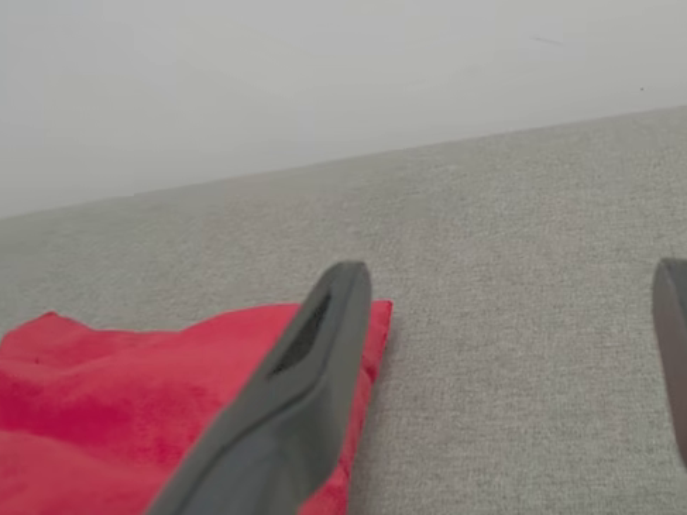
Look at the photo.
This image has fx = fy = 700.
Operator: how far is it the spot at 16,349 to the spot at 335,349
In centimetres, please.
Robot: 30.2 cm
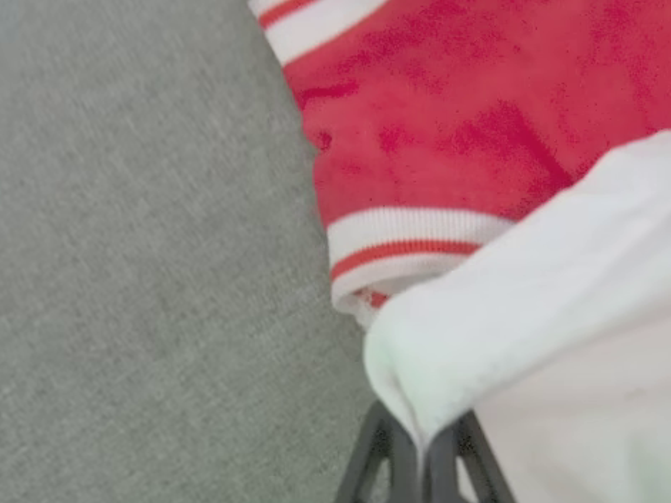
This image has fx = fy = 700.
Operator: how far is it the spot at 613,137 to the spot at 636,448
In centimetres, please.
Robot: 7.0 cm
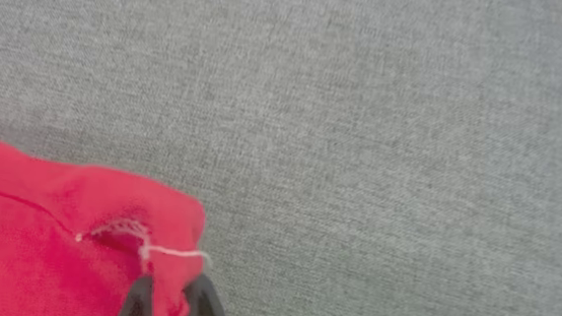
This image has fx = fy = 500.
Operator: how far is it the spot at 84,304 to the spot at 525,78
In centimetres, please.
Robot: 18.3 cm
